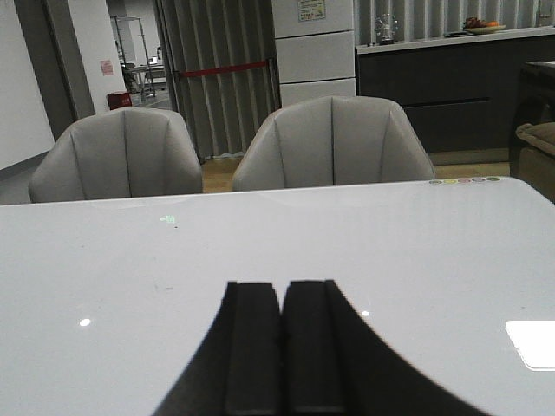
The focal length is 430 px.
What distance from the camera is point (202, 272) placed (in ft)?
2.074

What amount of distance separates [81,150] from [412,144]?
0.910 meters

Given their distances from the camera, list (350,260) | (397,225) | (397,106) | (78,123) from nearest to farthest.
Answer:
(350,260) → (397,225) → (397,106) → (78,123)

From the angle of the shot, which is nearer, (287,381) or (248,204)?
(287,381)

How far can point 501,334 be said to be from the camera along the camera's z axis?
1.482ft

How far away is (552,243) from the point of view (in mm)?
616

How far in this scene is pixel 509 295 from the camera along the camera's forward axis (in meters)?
0.511

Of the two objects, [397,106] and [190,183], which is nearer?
[397,106]

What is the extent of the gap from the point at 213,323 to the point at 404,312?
44.5 cm

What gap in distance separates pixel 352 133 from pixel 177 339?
71.8 centimetres

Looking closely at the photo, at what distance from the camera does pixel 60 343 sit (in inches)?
19.98

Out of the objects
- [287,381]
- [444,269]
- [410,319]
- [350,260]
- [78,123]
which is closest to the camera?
[287,381]

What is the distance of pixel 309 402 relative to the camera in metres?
0.081

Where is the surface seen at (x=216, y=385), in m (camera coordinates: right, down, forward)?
(-0.011, 0.035, 0.079)

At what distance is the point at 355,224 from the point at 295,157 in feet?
1.264

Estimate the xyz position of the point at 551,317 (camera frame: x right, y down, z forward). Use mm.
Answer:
(302, 131, 470)

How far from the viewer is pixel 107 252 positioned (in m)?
0.730

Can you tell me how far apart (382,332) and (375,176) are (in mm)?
619

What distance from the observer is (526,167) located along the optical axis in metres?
1.628

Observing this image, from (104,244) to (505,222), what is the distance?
2.221 ft

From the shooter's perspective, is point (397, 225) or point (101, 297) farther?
point (397, 225)

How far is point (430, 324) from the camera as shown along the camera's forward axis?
1.564 ft

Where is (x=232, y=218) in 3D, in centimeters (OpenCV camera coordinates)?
(-8.0, 4.0, 81.4)
